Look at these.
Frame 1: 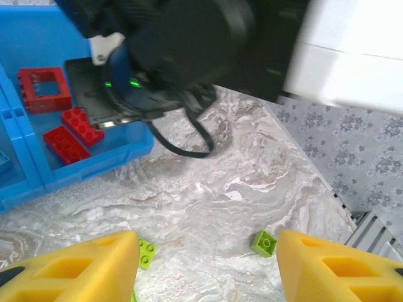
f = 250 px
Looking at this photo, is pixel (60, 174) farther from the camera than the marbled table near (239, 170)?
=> no
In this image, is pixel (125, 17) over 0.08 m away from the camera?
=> yes
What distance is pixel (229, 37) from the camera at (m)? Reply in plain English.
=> Its depth is about 0.092 m.
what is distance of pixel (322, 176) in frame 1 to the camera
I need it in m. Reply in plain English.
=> That's 0.642 m.
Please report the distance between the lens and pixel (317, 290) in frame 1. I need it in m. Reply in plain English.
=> Close to 0.061 m.
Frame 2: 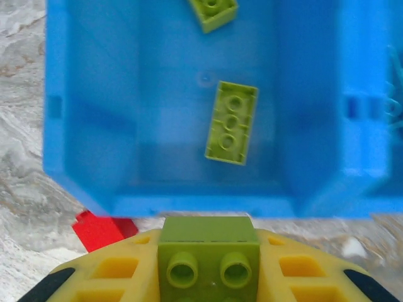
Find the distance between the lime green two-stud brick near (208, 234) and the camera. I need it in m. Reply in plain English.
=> The lime green two-stud brick near (208, 234) sits about 0.073 m away.
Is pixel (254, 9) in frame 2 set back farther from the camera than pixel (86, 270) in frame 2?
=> yes
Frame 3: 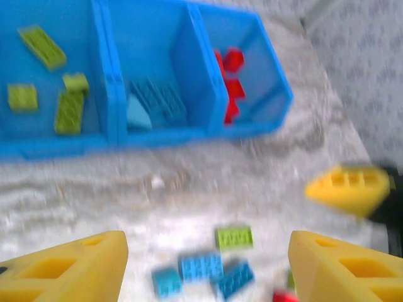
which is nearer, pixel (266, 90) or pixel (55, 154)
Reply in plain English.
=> Pixel (55, 154) is nearer.
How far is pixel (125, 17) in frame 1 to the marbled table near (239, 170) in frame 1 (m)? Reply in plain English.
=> I get 0.386 m.
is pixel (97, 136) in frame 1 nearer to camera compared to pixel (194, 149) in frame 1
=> yes
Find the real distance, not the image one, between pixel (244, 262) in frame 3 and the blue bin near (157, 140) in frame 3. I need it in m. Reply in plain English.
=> Around 0.232 m, point to point.
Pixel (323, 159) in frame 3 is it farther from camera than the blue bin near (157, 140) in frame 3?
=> yes
